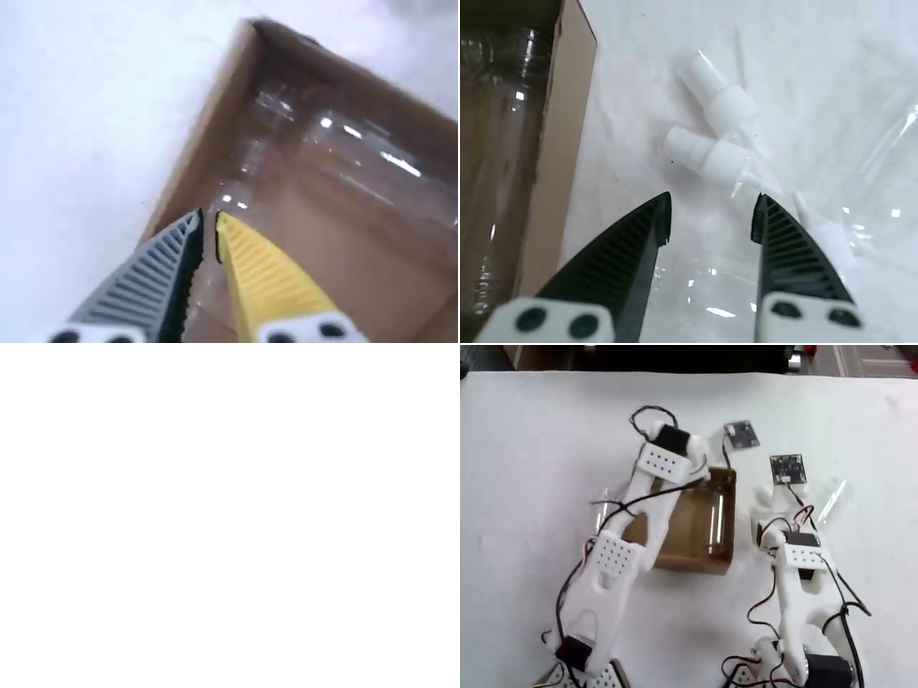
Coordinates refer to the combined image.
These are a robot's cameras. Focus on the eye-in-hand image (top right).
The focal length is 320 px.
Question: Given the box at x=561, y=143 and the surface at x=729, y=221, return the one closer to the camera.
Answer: The box at x=561, y=143

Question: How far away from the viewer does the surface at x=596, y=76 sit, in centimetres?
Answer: 17.1 cm

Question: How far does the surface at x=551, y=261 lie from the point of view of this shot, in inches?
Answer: 5.8 in

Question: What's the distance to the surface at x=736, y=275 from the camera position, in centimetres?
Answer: 16.7 cm

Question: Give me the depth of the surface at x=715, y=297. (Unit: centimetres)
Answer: 16.5 cm

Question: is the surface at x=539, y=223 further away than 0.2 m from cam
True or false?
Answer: False

